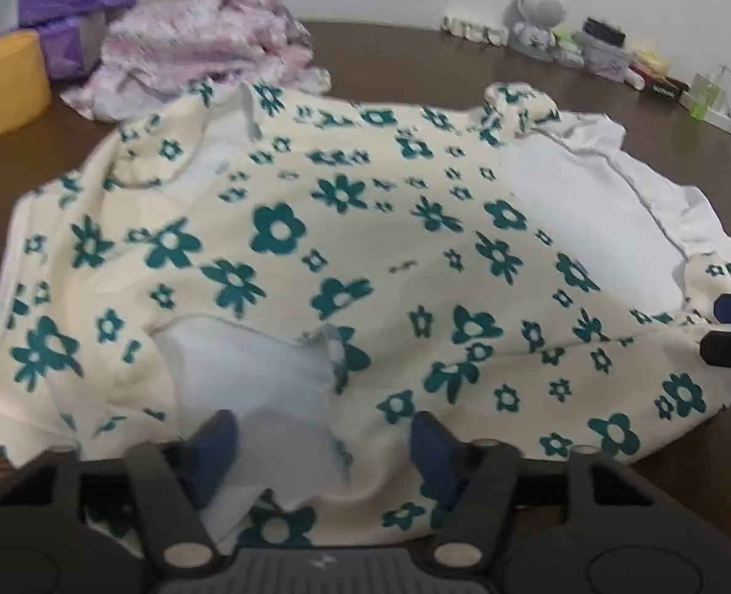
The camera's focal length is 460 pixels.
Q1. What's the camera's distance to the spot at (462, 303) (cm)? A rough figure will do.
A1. 22 centimetres

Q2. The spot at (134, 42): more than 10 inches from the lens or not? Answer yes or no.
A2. yes

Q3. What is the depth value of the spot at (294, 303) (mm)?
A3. 210 millimetres

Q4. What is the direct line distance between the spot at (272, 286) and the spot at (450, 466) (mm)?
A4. 136 millimetres

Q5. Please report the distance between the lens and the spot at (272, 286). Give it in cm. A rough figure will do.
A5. 21 centimetres

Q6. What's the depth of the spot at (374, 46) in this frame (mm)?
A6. 524 millimetres

